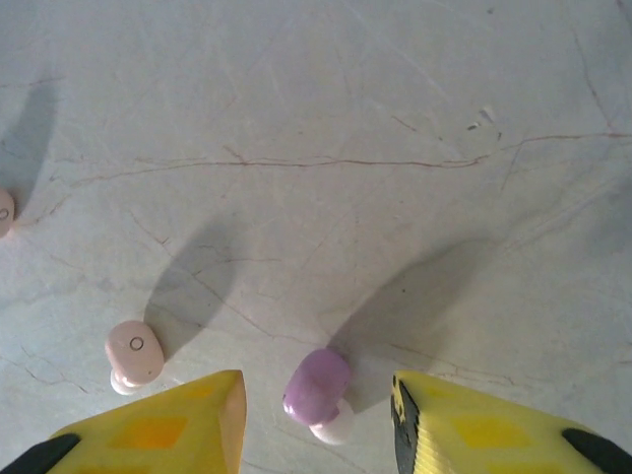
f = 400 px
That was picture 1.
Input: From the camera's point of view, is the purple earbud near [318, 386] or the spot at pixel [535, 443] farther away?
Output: The purple earbud near [318, 386].
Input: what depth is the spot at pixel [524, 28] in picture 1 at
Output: 3.3 inches.
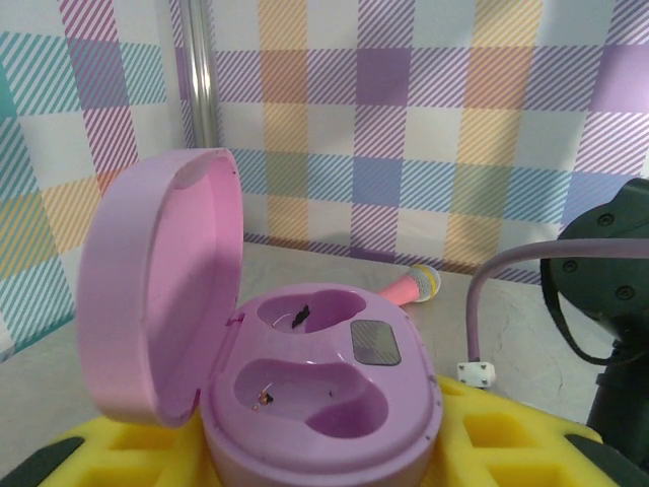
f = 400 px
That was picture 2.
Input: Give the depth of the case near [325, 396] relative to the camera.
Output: 2.7 inches.
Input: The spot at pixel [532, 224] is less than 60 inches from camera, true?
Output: Yes.
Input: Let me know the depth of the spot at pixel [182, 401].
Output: 2.5 inches.
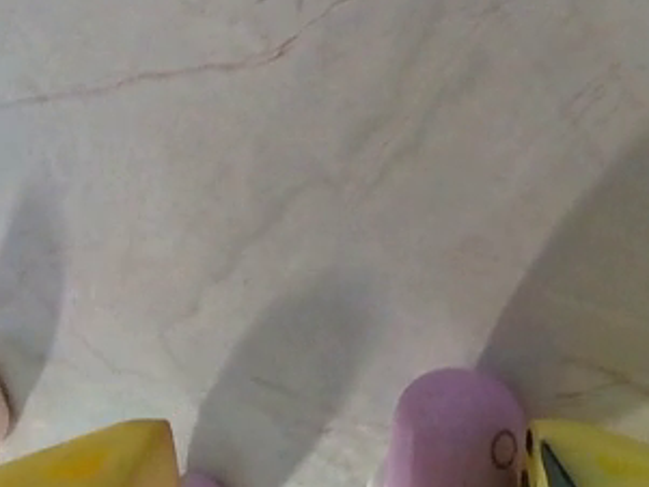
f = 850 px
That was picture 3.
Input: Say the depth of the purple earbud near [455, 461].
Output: 3.8 inches.
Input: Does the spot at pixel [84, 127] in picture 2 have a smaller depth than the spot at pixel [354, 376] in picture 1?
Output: No.
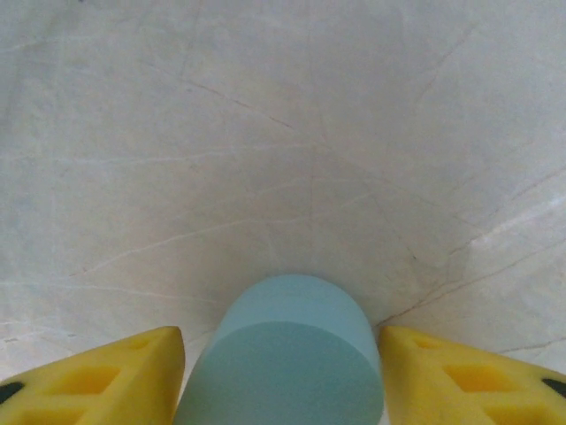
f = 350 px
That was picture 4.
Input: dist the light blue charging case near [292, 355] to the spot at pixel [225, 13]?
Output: 2.8 inches.
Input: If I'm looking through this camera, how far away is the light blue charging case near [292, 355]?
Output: 2.7 inches.
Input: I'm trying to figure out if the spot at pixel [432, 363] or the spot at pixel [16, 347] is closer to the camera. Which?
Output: The spot at pixel [432, 363].
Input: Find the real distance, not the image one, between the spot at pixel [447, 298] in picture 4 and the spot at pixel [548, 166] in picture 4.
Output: 1.5 inches.
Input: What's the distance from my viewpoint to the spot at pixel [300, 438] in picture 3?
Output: 5.1 inches.
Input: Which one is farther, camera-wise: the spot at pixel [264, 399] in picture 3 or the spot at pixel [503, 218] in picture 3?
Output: The spot at pixel [264, 399] in picture 3.
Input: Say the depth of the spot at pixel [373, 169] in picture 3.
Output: 4.3 inches.
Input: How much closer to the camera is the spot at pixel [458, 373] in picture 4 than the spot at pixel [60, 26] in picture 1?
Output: 2.3 inches.
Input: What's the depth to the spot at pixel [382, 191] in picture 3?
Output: 4.3 inches.
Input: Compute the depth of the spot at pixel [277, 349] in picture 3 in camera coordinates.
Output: 5.1 inches.
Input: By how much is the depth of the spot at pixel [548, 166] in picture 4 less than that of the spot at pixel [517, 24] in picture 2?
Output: 19.6 inches.
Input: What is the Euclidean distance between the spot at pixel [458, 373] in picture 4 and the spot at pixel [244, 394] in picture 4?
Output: 1.6 inches.
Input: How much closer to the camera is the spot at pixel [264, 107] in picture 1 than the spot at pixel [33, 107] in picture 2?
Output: 14.4 inches.
